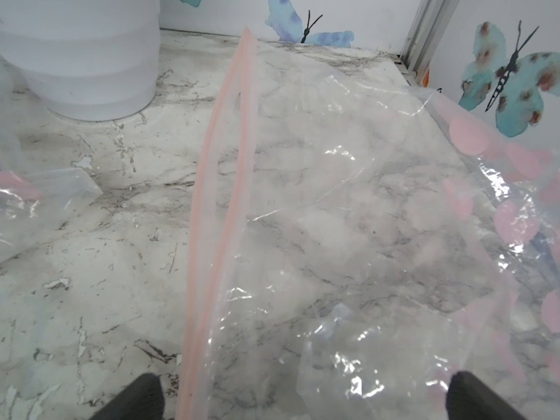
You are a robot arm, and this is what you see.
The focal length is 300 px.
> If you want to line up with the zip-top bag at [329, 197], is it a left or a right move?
Right, that's it.
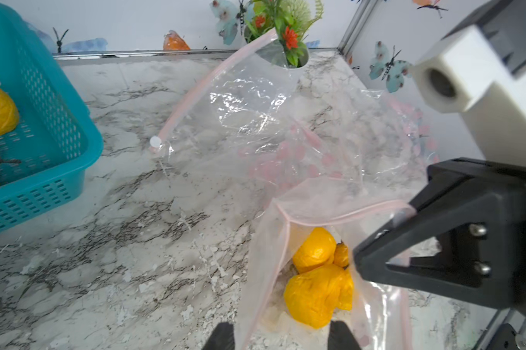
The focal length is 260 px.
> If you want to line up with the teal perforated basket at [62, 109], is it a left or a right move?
Left, that's it.
